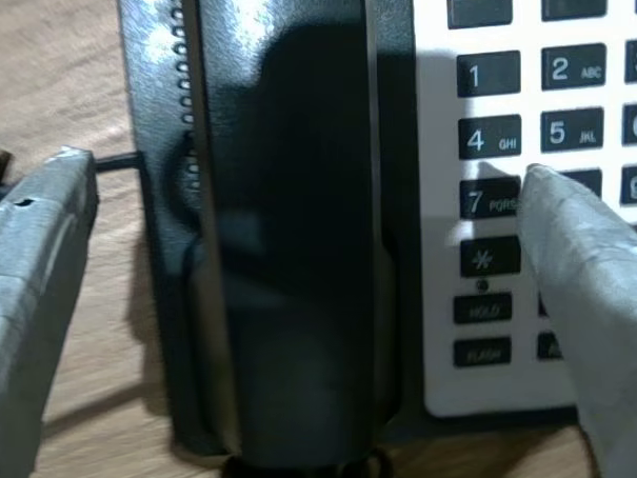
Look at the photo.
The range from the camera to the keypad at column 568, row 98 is 17.2 cm.
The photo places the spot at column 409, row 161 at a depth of 17.5 cm.
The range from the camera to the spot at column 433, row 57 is 16.9 cm.
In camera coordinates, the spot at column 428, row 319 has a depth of 18.5 cm.
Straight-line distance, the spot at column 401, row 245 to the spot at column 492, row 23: 5.9 cm.
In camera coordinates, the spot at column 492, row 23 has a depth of 16.8 cm.
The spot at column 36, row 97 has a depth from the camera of 21.2 cm.
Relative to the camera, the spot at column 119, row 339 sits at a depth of 22.5 cm.
